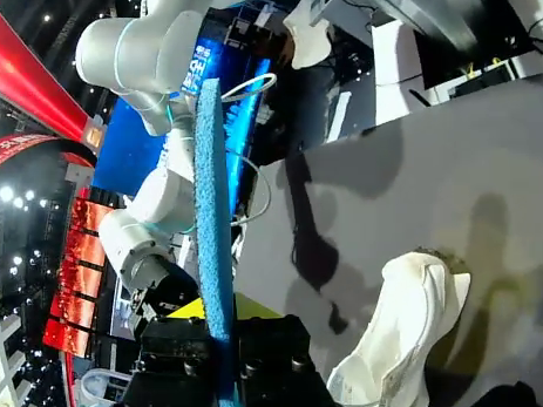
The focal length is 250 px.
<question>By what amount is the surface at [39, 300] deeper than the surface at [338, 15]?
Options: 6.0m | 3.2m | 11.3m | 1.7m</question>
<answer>3.2m</answer>
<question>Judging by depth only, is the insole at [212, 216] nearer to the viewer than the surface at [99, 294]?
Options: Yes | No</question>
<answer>Yes</answer>
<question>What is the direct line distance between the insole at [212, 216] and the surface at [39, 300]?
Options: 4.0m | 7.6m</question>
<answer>7.6m</answer>
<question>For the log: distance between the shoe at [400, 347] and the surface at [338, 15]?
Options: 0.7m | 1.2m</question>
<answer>1.2m</answer>
